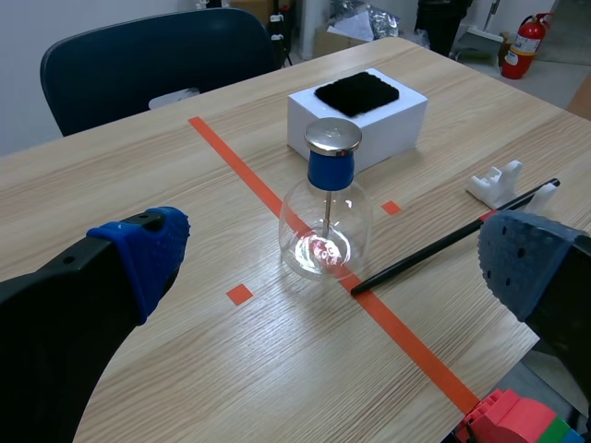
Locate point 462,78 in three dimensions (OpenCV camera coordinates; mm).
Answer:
(311, -284, 685)

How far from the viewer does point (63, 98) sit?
59.0 cm

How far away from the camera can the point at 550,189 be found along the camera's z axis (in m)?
0.396

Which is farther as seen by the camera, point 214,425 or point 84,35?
point 84,35

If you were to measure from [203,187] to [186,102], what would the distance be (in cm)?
21.9

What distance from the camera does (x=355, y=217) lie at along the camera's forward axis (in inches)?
12.84

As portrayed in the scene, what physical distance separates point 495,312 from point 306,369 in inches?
7.77

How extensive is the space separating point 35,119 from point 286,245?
1.712m

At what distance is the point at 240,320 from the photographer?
0.346 m

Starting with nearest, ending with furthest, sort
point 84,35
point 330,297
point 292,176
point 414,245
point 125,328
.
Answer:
point 125,328
point 330,297
point 414,245
point 292,176
point 84,35

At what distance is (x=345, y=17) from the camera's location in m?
2.108

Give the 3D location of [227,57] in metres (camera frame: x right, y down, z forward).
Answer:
(-0.141, -0.339, 0.718)

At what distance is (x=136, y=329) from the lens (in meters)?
0.336

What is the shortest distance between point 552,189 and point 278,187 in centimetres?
31.6

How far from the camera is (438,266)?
394mm

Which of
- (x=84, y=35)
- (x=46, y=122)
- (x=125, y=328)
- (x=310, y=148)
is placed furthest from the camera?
(x=46, y=122)

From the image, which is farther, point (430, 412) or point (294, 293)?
point (294, 293)

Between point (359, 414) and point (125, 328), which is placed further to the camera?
point (359, 414)

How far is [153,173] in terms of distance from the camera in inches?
19.09

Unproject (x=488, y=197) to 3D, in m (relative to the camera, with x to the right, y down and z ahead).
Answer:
(0.238, -0.039, 0.453)

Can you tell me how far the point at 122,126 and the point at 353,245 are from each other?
16.74 inches

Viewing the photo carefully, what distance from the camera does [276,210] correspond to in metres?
0.445

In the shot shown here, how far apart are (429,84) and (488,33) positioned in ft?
7.585
